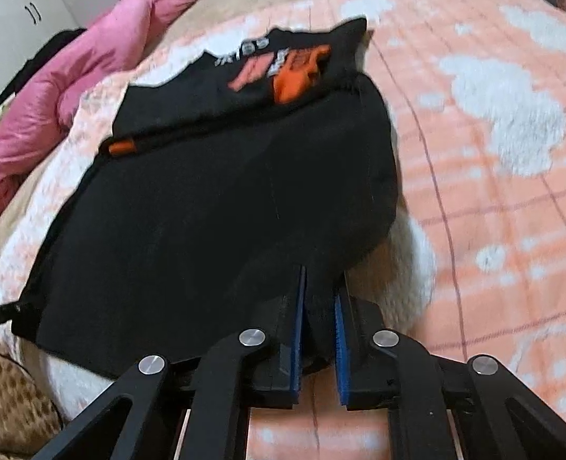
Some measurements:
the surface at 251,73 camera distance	14 inches
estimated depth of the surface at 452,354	5 inches
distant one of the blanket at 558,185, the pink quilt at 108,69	the pink quilt
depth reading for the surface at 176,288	9 inches
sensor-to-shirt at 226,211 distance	10 inches
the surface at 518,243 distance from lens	6 inches
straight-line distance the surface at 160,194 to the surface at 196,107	5 inches
